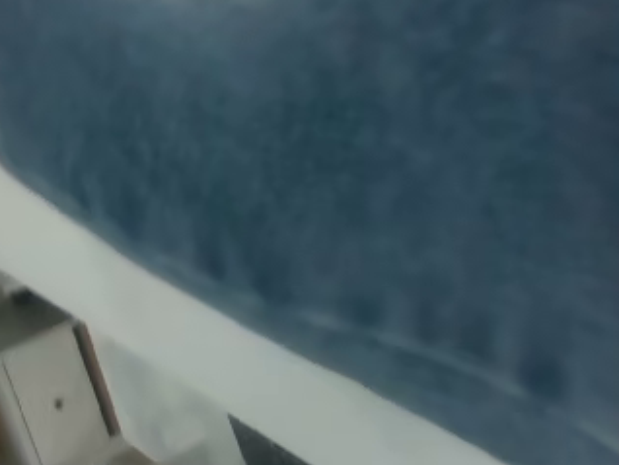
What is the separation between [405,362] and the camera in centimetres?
19.4

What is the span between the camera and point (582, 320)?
0.164 m

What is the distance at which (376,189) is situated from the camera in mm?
193

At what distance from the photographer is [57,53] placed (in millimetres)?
267

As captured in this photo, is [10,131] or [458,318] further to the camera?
[10,131]

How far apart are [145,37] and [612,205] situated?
11.3cm

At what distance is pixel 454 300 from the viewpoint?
0.602 feet

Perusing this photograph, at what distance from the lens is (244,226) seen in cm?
22.4

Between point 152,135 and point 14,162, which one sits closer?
point 152,135

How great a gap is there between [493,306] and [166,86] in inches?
3.52

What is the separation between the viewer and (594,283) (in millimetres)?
161

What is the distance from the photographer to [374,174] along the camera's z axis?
192mm

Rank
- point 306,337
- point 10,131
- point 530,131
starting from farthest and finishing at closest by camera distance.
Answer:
1. point 10,131
2. point 306,337
3. point 530,131

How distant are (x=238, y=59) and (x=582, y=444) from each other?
91mm

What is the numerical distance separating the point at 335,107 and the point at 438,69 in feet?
0.082

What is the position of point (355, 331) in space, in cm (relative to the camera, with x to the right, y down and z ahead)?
(0.8, 1.7, 20.4)

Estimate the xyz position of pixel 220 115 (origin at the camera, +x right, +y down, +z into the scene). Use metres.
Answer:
(-0.017, -0.022, 0.222)

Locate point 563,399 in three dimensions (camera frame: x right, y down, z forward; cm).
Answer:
(3.6, 2.4, 17.0)

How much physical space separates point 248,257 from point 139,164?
40 millimetres

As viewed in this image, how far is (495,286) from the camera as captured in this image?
17.6 centimetres

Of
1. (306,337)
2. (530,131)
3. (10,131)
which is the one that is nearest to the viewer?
(530,131)

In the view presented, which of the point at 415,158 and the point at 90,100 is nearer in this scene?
the point at 415,158

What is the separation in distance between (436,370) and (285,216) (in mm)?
43
